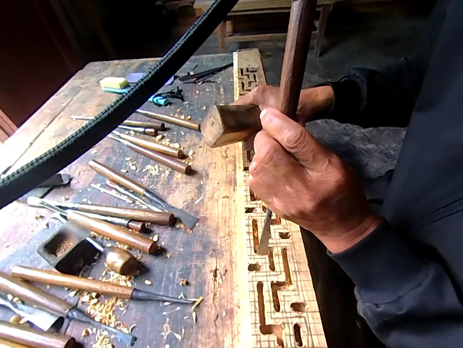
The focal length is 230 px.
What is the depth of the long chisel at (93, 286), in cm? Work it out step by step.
Opposite edges: (11, 269), (190, 303)
True size ≈ 23.0 cm
Size in pixels = √((190 − 11)² + (303 − 269)²) = 182 px
Depth = focal length × true size ÷ size in pixels = 230 × 23.0 ÷ 182 = 29.1 cm
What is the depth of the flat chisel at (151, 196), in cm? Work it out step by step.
Opposite edges: (90, 160), (195, 226)
True size ≈ 21.2 cm
Size in pixels = √((195 − 90)² + (226 − 160)²) = 124 px
Depth = focal length × true size ÷ size in pixels = 230 × 21.2 ÷ 124 = 39.3 cm
